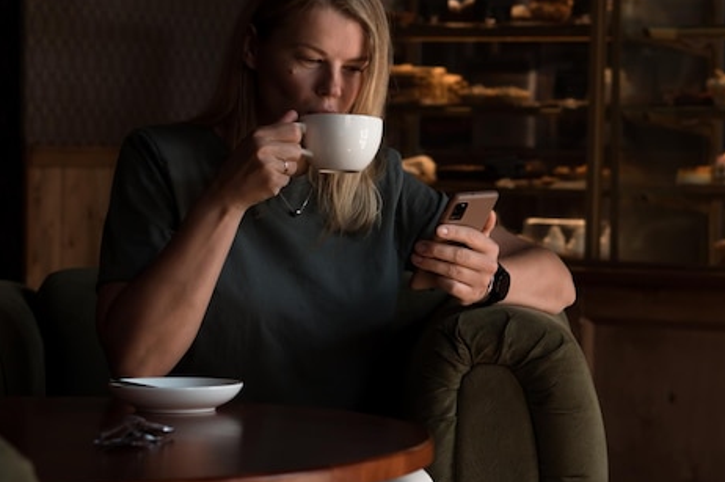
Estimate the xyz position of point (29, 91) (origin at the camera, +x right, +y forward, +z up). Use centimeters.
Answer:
(-136, 673, 61)

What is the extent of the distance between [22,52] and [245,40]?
3903 millimetres

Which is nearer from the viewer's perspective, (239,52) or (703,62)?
(239,52)

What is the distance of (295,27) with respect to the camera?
8.77ft

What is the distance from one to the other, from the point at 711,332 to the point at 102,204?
9.92ft

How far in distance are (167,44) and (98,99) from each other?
1.99 feet

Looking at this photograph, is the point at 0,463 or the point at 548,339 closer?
the point at 0,463

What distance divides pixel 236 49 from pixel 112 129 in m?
4.58

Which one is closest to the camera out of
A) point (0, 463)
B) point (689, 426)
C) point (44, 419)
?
point (0, 463)

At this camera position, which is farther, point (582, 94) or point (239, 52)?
point (582, 94)

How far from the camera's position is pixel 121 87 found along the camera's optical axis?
730 cm

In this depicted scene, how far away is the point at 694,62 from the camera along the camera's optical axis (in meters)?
5.13

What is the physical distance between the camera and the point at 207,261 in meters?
2.46

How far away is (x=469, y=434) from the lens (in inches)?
107

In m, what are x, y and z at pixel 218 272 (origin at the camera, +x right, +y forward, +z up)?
(-0.22, 2.48, -0.05)

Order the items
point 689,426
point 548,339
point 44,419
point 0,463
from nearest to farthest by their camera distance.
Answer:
point 0,463
point 44,419
point 548,339
point 689,426

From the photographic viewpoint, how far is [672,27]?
5.14 m

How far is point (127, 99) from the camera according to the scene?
7342mm

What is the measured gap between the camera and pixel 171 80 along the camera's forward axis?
301 inches

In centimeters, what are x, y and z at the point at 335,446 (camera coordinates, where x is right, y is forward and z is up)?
(-3, 190, -24)

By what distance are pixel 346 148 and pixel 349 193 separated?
34cm

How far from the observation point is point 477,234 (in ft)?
8.55

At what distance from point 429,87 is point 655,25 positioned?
77 cm
